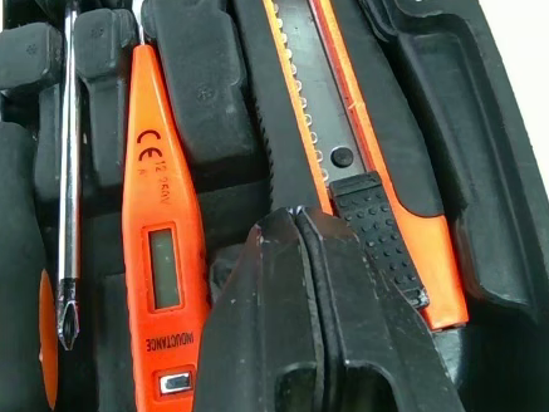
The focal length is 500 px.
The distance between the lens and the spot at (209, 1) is 0.127 m.
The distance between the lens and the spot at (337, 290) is 0.069 m.
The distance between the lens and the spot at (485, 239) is 0.100 m.
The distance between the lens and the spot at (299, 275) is 0.073 m.
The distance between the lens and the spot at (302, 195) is 0.109 m.
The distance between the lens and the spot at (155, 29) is 0.127 m.
